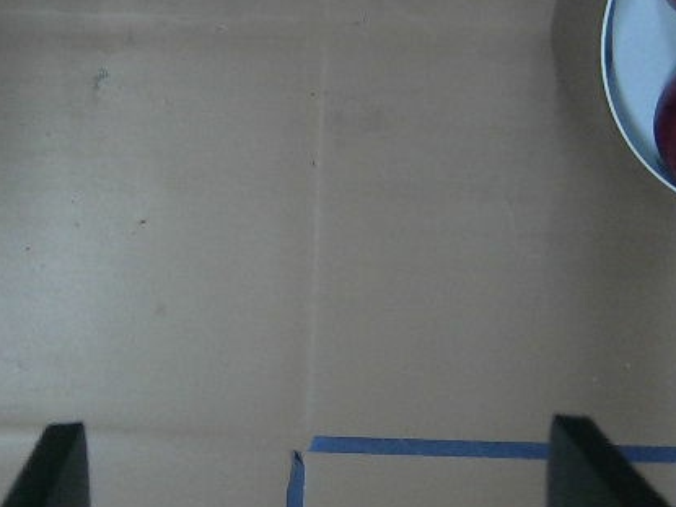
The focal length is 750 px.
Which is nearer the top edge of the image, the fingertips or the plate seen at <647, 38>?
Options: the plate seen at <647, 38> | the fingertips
the plate seen at <647, 38>
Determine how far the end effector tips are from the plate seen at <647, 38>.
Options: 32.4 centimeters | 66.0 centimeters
32.4 centimeters
